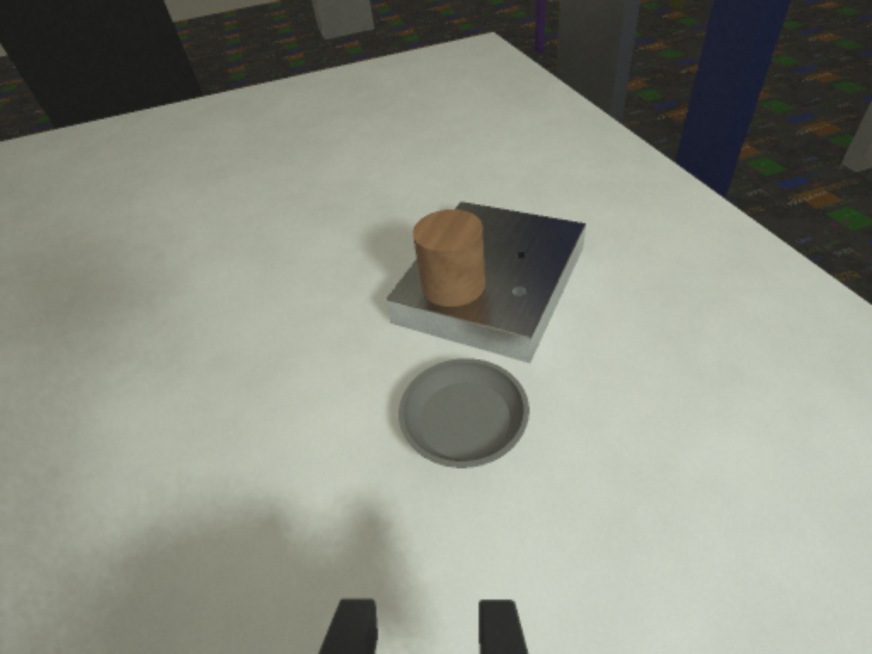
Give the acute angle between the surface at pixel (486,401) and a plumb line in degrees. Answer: 90
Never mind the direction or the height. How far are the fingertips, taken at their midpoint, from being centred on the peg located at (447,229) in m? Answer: 0.177
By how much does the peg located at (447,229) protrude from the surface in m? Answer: 0.036
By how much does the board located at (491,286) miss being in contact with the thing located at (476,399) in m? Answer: 0.014
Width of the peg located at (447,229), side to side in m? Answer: 0.035
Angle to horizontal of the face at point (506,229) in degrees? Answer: 0
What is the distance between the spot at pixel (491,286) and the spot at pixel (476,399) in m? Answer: 0.065
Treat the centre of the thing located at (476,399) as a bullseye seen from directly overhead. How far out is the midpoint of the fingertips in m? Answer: 0.101
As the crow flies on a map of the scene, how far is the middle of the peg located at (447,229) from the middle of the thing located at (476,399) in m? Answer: 0.076
